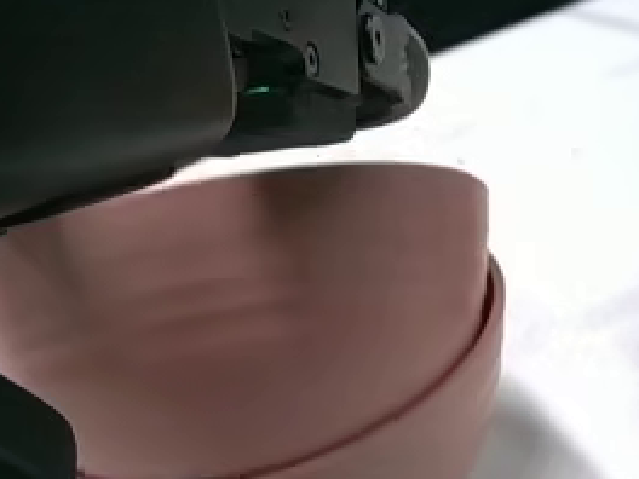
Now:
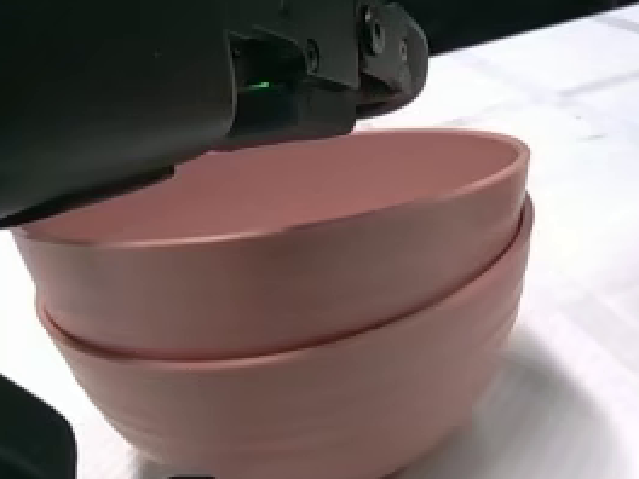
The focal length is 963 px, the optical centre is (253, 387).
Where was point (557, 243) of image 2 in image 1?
[541, 275]
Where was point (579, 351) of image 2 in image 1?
[570, 399]
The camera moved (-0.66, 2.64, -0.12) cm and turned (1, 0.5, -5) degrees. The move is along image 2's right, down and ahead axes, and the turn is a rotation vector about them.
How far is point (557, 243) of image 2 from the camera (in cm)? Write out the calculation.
In image 1: (541, 275)
Lens distortion: small
Corrected for the turn = (541, 275) rotated by (-1, -0.5, 5) degrees = (539, 317)
Parallax in y = 317 − 243 = 74 px
Pixels from centre = 317 − 387 = -70 px
Depth = (focal length × move down − pixels from centre × move ahead) / parallax = (963 × 2.64 − (-70) × (-0.12)) / 74 = (2542.32 − 8.4) / 74 = 2533.92 / 74 = 34.2 cm
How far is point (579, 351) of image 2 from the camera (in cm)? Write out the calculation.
In image 1: (570, 399)
Lens distortion: small
Corrected for the turn = (570, 399) rotated by (-1, -0.5, 5) degrees = (558, 443)
Parallax in y = 443 − 351 = 92 px
Pixels from centre = 443 − 387 = 56 px
Depth = (focal length × move down − pixels from centre × move ahead) / parallax = (963 × 2.64 − 56 × (-0.12)) / 92 = (2542.32 − (-6.72)) / 92 = 2549.04 / 92 = 27.7 cm
